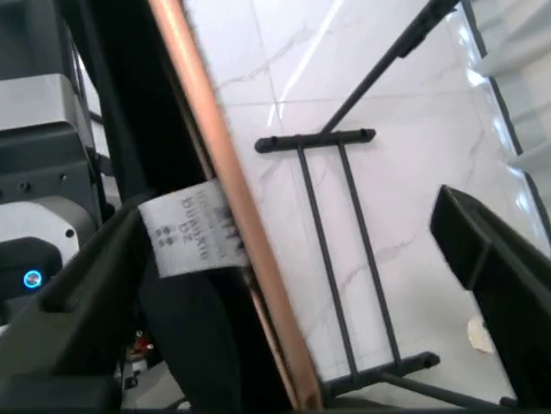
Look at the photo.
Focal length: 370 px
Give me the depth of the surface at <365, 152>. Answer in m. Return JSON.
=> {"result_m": 1.244}
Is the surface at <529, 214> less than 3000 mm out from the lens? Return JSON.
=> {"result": true}
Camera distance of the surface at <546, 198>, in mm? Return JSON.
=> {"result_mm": 1307}
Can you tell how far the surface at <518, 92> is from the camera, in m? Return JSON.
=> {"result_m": 1.355}
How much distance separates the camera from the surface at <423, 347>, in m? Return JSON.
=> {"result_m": 1.120}
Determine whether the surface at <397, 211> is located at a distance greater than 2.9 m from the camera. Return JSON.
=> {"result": false}
